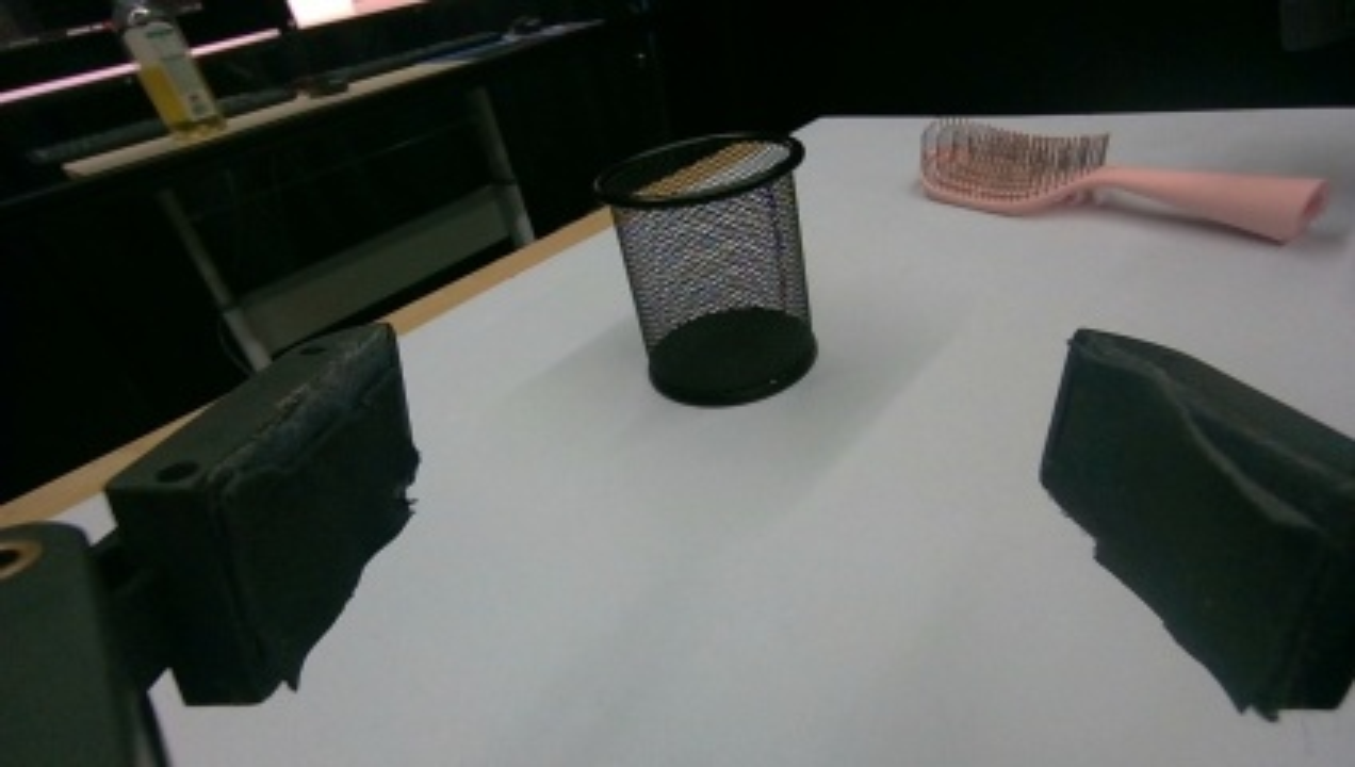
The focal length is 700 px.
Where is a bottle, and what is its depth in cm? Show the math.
Location: (167, 71)
Edge pixels: (142, 77), (191, 54)
Size in the image = √((191 − 142)² + (77 − 54)²) = 54 px
Real size ≈ 8.0 cm
Distance from the camera = focal length × real size / size in the image = 700 × 8.0 / 54 = 103.7 cm
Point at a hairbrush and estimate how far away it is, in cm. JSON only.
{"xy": [1104, 177], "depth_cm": 40.1}
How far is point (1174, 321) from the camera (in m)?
0.304
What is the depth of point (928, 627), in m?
0.200
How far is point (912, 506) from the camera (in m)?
0.241
